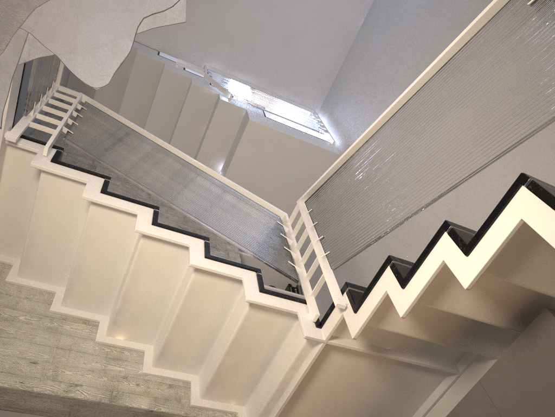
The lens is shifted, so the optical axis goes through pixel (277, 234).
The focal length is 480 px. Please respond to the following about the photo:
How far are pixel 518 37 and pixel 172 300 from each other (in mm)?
2137

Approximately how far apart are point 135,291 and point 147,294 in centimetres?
7

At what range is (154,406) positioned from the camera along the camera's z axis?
104 inches

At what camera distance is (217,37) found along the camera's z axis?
17.5 ft

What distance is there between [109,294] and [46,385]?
0.64 meters

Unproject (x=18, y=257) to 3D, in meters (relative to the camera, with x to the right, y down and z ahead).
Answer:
(-1.67, 0.14, 3.09)

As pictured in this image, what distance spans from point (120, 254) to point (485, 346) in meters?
2.04

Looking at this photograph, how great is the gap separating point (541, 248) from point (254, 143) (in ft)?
11.5

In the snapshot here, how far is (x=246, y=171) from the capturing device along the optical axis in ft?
16.3

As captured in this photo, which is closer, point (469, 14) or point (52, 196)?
point (52, 196)

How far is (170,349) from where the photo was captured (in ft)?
9.15

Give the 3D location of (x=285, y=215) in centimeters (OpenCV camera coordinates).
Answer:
(5, -13, 323)

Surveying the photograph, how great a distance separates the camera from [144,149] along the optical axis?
3169 mm

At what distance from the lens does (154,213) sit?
2.64 meters

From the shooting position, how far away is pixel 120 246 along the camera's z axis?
2761mm

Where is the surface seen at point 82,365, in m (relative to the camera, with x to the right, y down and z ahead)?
(-1.09, 0.72, 2.67)

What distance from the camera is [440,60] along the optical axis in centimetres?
203

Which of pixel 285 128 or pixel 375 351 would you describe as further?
pixel 285 128

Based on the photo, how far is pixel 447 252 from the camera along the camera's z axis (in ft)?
5.70

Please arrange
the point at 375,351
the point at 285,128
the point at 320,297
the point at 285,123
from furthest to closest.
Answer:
the point at 285,123 > the point at 285,128 > the point at 320,297 > the point at 375,351

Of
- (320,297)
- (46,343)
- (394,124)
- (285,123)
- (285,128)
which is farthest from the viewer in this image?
(285,123)

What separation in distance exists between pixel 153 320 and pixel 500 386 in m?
1.89
